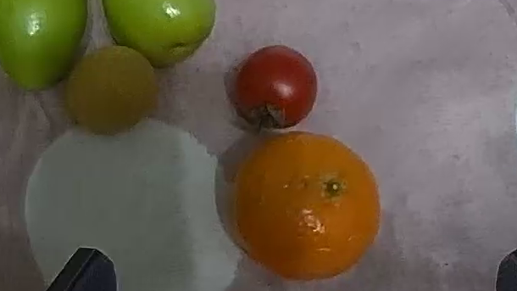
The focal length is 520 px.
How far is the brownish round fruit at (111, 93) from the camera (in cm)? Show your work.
Real size ≈ 2.6 cm
Endpoints: (111, 46), (111, 134)
Apparent size = 134 - 46 = 88 px
Distance = focal length · real size / apparent size = 520 · 2.6 / 88 = 15.4 cm
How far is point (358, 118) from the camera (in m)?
0.204
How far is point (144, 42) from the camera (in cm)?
15.5
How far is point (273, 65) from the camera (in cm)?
17.1
